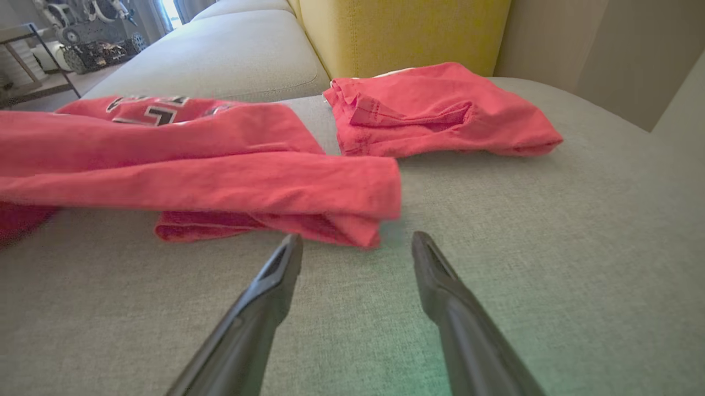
pixel (150, 219) depth value = 0.18m
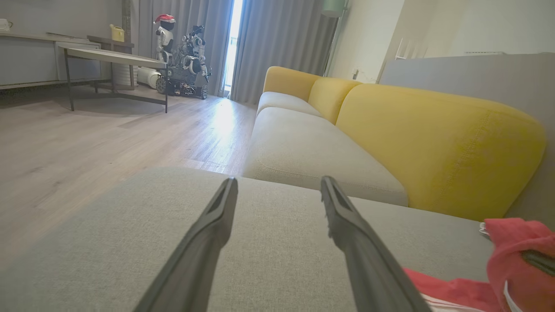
pixel (376, 273) depth value = 0.06m
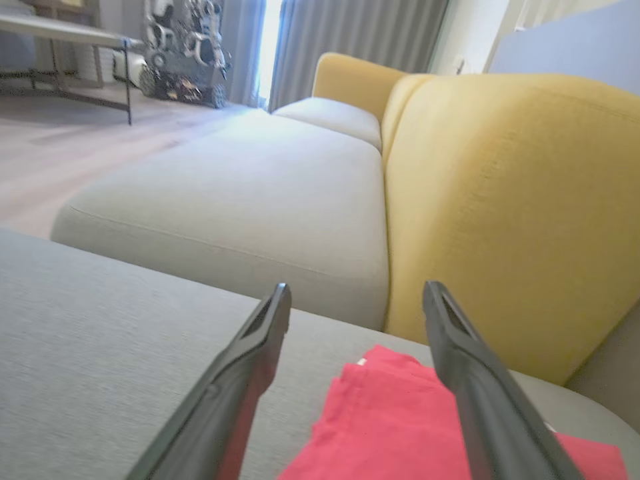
pixel (68, 269) depth value = 0.35m
